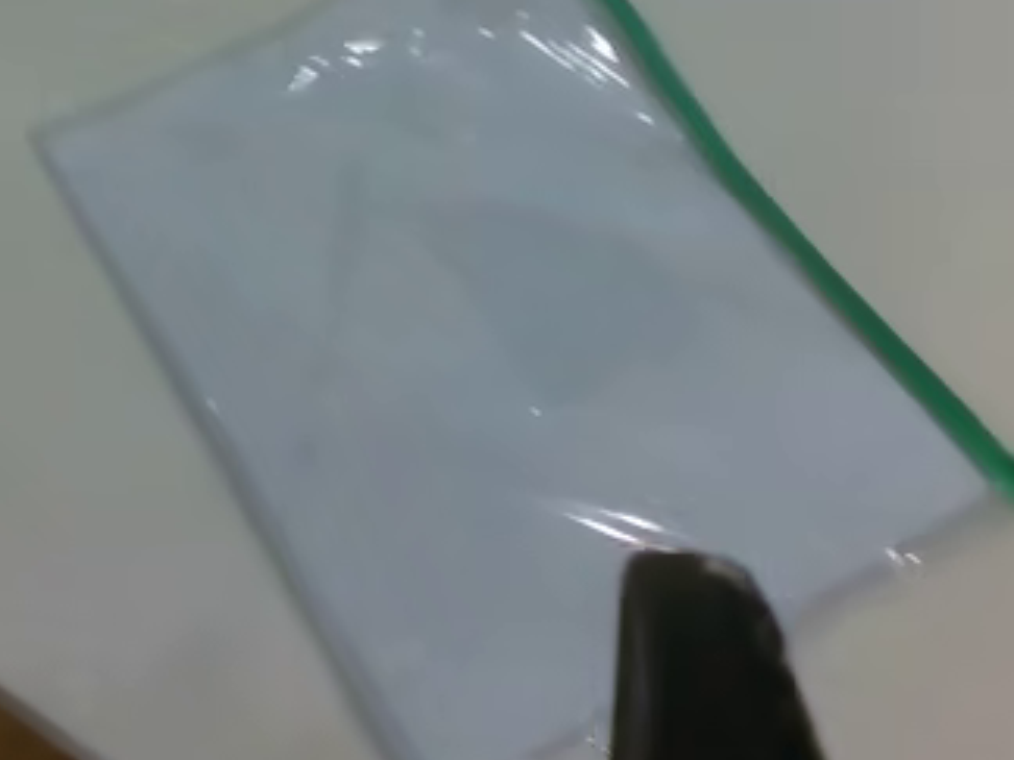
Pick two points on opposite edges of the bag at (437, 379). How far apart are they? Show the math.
True span ≈ 21.3 cm
Edges: (239, 493), (763, 193)
Span in pixels = sqrt((763 - 239)^2 + (493 - 193)^2) = 604 px
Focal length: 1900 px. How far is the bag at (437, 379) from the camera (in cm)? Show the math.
Depth = focal length * true span / span in pixels = 1900 * 21.3 / 604 = 67.0 cm
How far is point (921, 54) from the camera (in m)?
0.706
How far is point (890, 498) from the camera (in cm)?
59.4
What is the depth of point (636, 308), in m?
0.640
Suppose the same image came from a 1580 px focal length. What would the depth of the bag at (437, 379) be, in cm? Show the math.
Depth = focal length * true span / span in pixels = 1580 * 21.3 / 604 = 55.7 cm
